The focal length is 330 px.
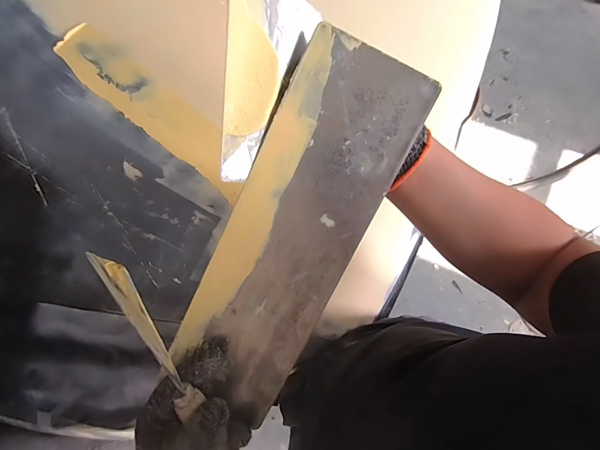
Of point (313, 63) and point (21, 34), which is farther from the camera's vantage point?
point (21, 34)

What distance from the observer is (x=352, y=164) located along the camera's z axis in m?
0.245

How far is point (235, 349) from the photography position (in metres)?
0.277

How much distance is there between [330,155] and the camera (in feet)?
0.802

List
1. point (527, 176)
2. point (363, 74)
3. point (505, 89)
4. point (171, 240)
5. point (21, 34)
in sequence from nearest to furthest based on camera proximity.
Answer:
point (363, 74)
point (171, 240)
point (21, 34)
point (527, 176)
point (505, 89)

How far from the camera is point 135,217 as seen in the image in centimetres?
50.7

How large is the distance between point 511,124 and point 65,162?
1.820 metres

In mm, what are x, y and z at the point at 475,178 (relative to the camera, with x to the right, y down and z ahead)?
(159, -42, 297)

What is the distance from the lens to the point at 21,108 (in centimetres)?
54.2

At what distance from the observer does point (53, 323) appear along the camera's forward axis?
480 millimetres

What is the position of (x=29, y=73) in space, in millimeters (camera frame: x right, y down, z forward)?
(-462, -259, 559)

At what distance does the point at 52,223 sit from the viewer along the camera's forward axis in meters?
0.493

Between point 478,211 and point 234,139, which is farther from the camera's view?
point 478,211

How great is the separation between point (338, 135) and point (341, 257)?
92 mm

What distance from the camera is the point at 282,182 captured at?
0.249 m

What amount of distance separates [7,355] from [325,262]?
0.539 m

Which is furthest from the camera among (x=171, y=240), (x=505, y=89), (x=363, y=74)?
(x=505, y=89)

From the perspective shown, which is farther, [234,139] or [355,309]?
[355,309]

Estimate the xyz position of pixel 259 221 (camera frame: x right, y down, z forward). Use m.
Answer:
(-0.032, -0.003, 0.255)

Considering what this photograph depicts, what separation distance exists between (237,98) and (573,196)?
176.2cm

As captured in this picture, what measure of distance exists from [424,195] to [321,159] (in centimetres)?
10.5

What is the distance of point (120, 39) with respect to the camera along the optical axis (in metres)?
0.587

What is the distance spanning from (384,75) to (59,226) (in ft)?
1.665
